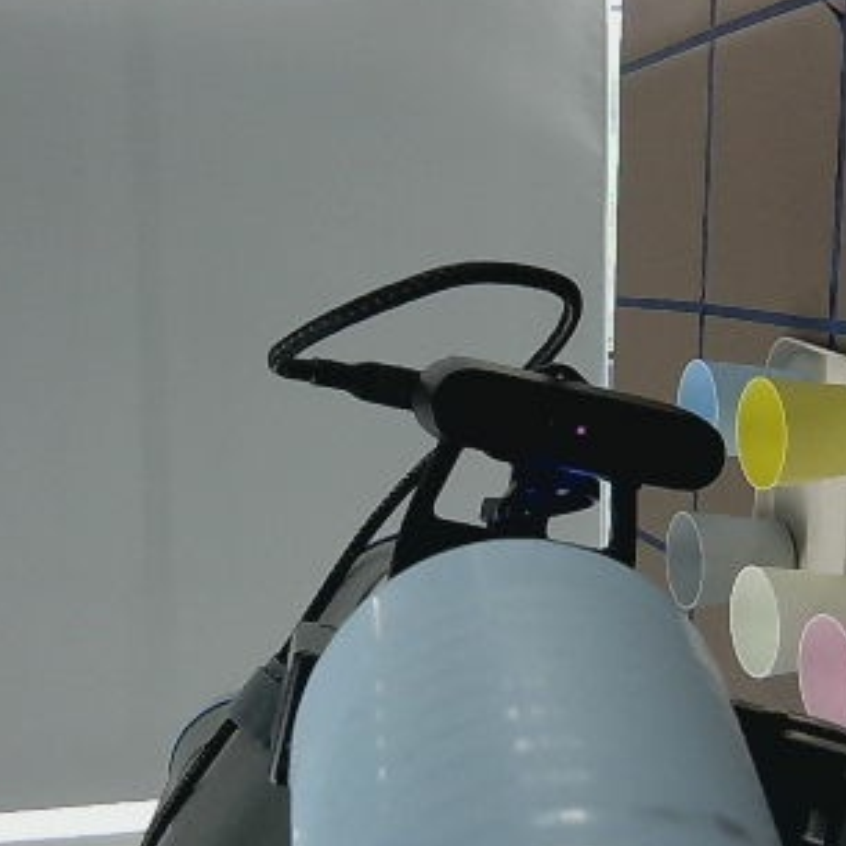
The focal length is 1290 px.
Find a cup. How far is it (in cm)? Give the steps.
Position in the image: (800, 429)
Edges: (814, 382), (814, 479)
Apparent size = 479 − 382 = 97 px
Real size ≈ 6.5 cm
Depth = focal length × real size / apparent size = 1290 × 6.5 / 97 = 86.4 cm
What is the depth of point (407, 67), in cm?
154.9
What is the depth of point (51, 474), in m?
1.572
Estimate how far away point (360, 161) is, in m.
1.561
